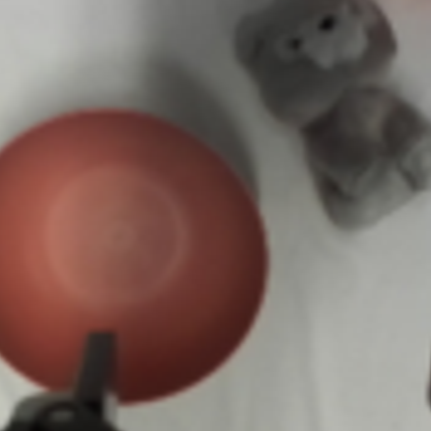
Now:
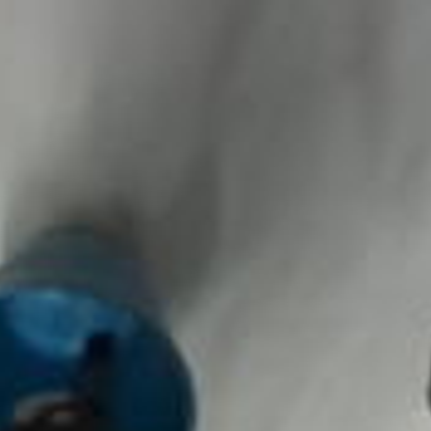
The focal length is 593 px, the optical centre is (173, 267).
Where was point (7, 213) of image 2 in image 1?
out of view
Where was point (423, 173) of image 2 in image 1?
out of view
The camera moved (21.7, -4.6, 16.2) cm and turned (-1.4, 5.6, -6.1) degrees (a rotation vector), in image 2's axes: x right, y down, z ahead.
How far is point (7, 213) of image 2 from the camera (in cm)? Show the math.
Match in image 1: out of view, so can't triangulate
Depth by eye: about 22.1 cm
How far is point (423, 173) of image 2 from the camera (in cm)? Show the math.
Match in image 1: out of view, so can't triangulate
Depth by eye: about 22.4 cm
